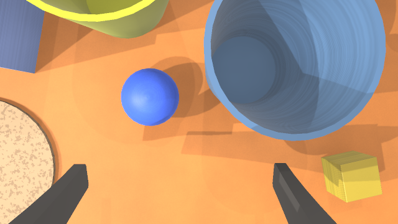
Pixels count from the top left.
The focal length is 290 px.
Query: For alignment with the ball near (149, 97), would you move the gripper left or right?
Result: left
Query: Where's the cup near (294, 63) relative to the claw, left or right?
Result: right
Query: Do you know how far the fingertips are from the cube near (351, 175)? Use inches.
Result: 5 in
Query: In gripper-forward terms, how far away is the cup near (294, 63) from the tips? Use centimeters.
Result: 5 cm
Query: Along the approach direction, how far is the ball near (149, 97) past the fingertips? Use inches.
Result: 1 in
